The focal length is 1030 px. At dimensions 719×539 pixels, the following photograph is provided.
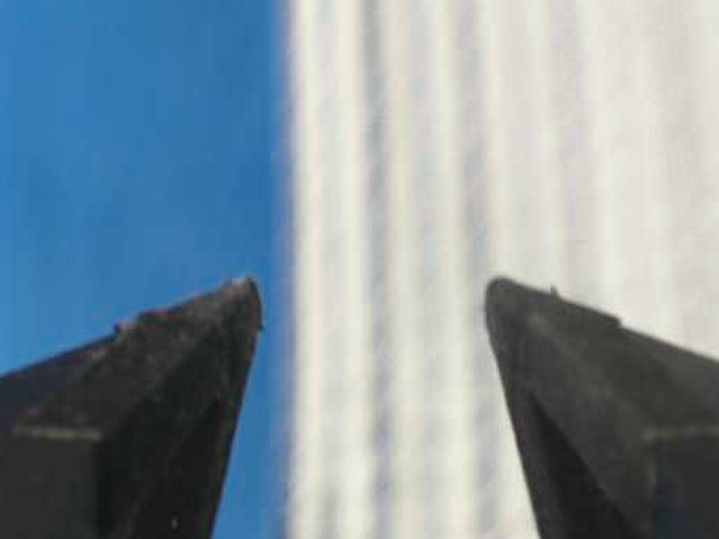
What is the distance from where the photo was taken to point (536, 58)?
29.0 centimetres

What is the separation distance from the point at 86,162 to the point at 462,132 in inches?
4.70

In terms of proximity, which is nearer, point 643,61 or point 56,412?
point 56,412

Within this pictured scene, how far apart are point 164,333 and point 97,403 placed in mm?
24

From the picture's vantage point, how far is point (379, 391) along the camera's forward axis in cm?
28.4

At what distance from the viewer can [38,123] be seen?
333 mm

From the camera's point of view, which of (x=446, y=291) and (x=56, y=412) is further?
(x=446, y=291)

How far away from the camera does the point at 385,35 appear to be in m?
0.303

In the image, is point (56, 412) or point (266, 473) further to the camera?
point (266, 473)

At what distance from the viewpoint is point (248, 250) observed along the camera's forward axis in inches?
11.97

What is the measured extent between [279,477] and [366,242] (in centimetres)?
7.0

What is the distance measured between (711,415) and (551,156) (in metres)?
0.198

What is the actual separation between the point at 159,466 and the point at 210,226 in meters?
0.204

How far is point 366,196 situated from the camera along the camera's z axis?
29.8cm

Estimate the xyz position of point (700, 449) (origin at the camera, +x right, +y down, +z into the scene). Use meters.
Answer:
(0.028, 0.015, 0.086)

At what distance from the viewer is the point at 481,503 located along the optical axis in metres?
0.271

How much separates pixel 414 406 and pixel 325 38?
11.3 centimetres

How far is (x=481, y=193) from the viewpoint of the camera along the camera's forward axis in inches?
11.37

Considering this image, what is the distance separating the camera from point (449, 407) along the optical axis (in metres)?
0.279

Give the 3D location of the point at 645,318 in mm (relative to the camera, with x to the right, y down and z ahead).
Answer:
(75, 13, 270)

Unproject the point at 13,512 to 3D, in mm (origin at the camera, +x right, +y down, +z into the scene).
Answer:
(-26, 18, 78)
